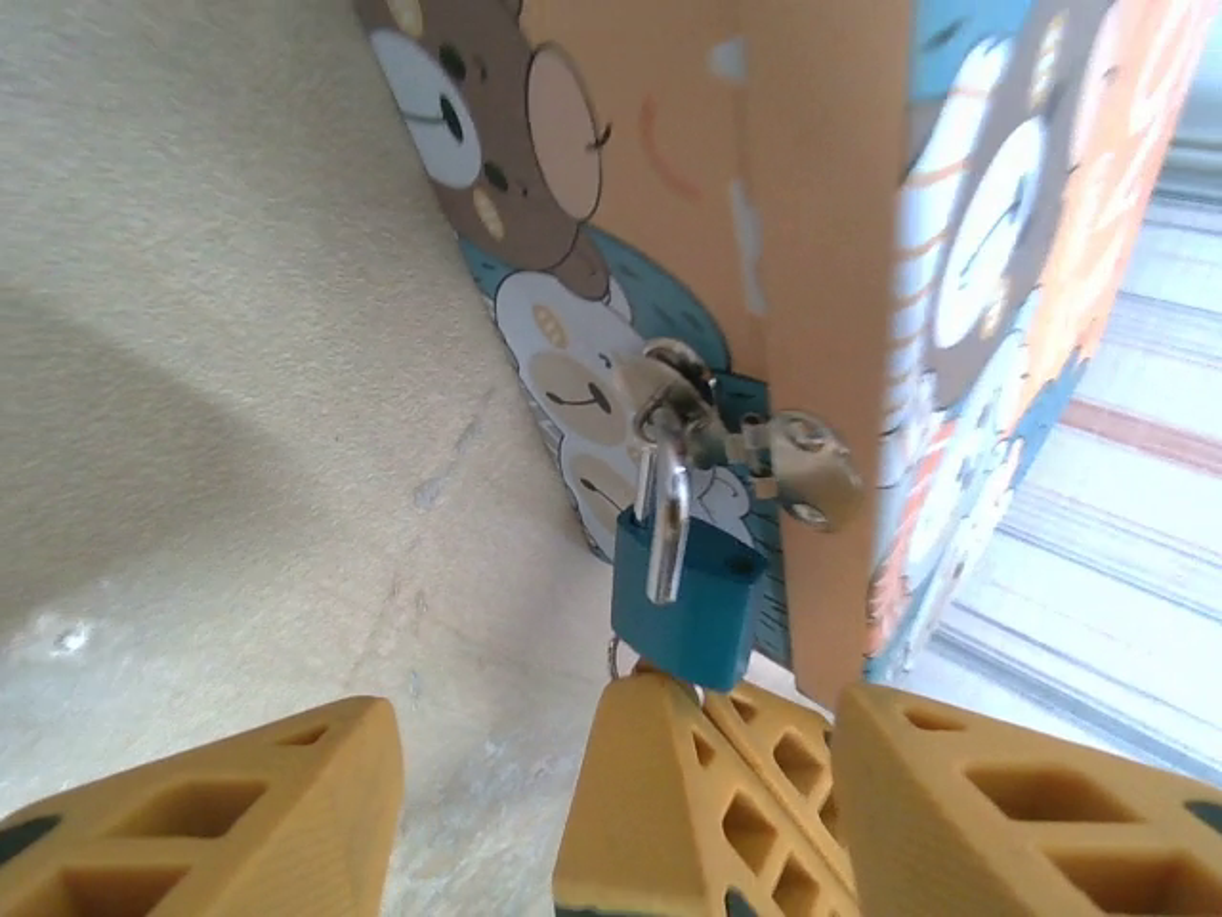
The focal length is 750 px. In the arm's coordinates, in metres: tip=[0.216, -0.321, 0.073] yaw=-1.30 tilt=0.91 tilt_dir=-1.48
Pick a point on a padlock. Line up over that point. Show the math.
Padlock: at (684, 581)
Spot straight below the gripper: (344, 539)
Gap right in the image ≈ 0.027 m
Gap up in the image ≈ 0.001 m
Image right, in the arm's axes = (cos(yaw), sin(yaw)) = (cos(-1.30), sin(-1.30)) = (0.267, -0.964)
Image up, in the arm's axes = (-sin(yaw), cos(yaw)) = (0.964, 0.267)
Move = gap right × image right + gap up × image up = 0.027 × (0.267, -0.964) + 0.001 × (0.964, 0.267) = (0.008, -0.026) m
Goal = tip + move = (0.216, -0.321) + (0.008, -0.026) = (0.224, -0.347) m
Distance to move = √(0.008² + (-0.026)²) = 0.027 m
Lined up to begin with (within 0.02 m)? 0.027 ≥ 0.02, so no
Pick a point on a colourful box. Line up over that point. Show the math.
Colourful box: at (875, 201)
Spot straight below the gripper: (344, 539)
Gap right in the image ≈ 0.016 m
Gap up in the image ≈ 0.064 m
Image right, in the arm's axes = (cos(yaw), sin(yaw)) = (cos(-1.30), sin(-1.30)) = (0.267, -0.964)
Image up, in the arm's axes = (-sin(yaw), cos(yaw)) = (0.964, 0.267)
Move = gap right × image right + gap up × image up = 0.016 × (0.267, -0.964) + 0.064 × (0.964, 0.267) = (0.066, 0.002) m
Goal = tip + move = (0.216, -0.321) + (0.066, 0.002) = (0.282, -0.319) m
Distance to move = √(0.066² + 0.002²) = 0.066 m
Lined up to begin with (within 0.02 m)? 0.066 ≥ 0.02, so no
